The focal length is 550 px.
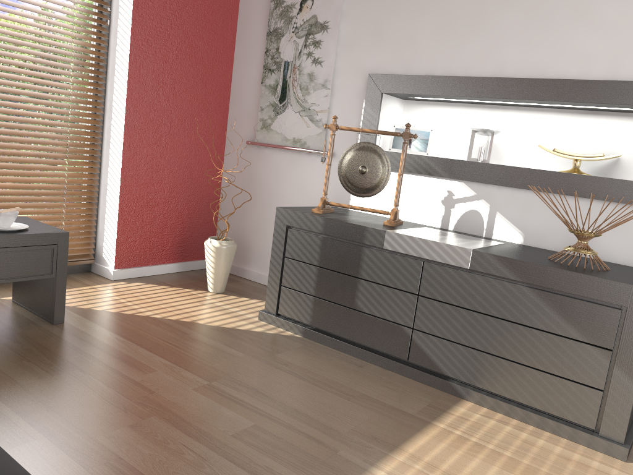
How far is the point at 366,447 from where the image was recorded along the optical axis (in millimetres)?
1769

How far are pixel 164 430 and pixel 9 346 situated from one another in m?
0.89

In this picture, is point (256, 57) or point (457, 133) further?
point (256, 57)

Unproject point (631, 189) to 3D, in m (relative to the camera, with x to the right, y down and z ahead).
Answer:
(1.34, -0.20, 2.32)

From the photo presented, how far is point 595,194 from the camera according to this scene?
241 cm

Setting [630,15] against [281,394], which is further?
[630,15]

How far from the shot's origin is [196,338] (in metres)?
2.53

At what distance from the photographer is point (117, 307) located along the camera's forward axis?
2.81m

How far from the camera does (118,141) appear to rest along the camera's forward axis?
3191 millimetres

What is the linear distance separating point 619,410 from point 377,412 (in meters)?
0.84

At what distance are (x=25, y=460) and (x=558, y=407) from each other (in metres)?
1.77

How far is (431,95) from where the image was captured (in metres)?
2.86

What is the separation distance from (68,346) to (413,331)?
1441 mm

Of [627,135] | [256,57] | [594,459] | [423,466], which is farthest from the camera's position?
[256,57]

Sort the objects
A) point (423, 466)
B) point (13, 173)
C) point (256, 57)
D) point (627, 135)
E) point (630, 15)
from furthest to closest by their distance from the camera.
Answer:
point (256, 57) > point (13, 173) > point (627, 135) > point (630, 15) > point (423, 466)

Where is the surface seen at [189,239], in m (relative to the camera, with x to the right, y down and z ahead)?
(-0.86, 0.01, 3.70)

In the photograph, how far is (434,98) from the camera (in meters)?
2.95

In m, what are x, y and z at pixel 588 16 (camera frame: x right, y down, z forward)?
(1.19, -0.97, 2.41)

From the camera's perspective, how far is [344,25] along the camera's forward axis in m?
3.16

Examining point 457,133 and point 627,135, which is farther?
point 457,133

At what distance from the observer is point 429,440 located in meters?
1.87

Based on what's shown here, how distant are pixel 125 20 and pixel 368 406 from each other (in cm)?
247

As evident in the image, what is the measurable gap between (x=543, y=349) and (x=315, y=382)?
0.88 meters
